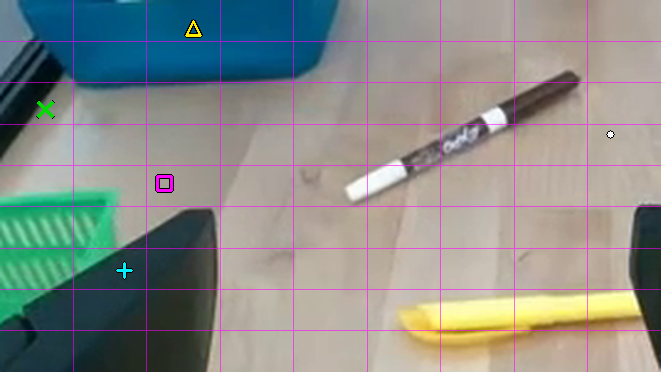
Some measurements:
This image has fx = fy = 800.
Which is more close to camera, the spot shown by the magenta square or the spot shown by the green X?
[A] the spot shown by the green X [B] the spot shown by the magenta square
B
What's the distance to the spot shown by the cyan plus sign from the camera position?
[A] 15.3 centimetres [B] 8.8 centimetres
B
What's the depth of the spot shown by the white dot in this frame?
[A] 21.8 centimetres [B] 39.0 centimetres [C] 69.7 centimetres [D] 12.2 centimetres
B
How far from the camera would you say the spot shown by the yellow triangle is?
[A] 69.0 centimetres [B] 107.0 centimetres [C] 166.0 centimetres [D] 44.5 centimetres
D
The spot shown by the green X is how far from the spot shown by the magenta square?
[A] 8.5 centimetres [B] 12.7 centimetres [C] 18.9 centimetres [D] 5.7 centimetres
B
